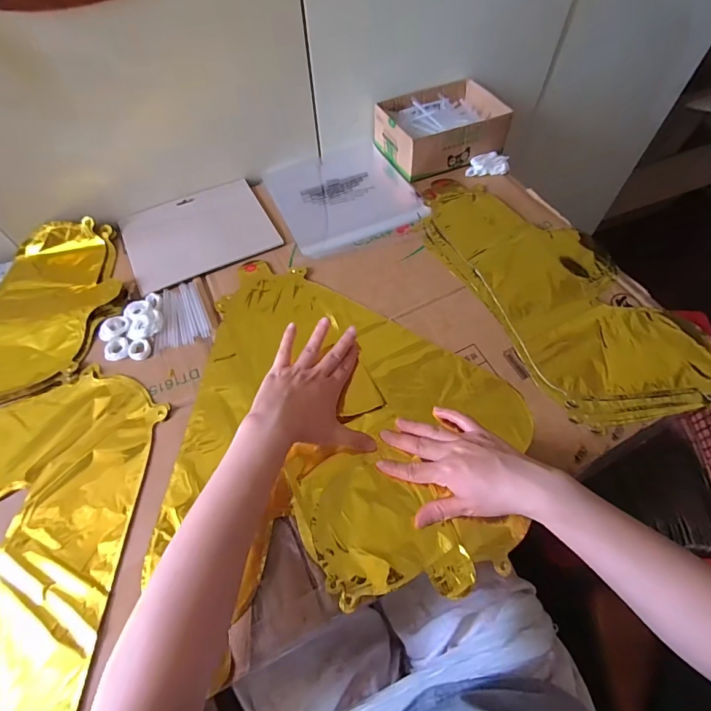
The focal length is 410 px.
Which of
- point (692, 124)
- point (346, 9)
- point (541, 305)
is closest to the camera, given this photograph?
point (541, 305)

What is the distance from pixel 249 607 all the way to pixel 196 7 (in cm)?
71.1

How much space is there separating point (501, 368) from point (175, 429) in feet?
1.199

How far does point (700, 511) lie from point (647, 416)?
32.2 cm

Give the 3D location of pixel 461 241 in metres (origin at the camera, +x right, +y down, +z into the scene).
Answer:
(0.150, -0.163, 0.558)

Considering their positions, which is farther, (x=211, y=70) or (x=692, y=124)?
(x=692, y=124)

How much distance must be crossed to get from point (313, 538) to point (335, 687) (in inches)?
8.67

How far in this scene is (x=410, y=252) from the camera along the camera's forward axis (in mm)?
554

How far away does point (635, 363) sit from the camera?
458 millimetres

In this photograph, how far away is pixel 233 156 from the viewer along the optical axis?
64.7 cm

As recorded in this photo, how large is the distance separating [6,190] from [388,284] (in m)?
0.504

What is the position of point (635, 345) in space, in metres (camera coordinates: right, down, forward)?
(0.328, -0.013, 0.464)

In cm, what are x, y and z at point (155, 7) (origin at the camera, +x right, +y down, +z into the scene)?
(-25.6, -45.1, 50.9)

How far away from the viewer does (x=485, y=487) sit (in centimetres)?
36.5

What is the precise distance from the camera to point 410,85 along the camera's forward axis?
0.675m

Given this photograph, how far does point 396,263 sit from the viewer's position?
1.778 ft

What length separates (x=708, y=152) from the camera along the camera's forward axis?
1431 mm

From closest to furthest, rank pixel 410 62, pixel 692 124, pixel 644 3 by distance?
pixel 410 62 < pixel 644 3 < pixel 692 124

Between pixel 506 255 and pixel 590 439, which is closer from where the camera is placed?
pixel 590 439

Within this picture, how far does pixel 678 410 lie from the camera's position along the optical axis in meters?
0.439

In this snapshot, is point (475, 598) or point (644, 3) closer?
point (475, 598)

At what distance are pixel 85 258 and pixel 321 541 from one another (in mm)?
495

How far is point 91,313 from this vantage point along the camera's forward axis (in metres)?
0.510
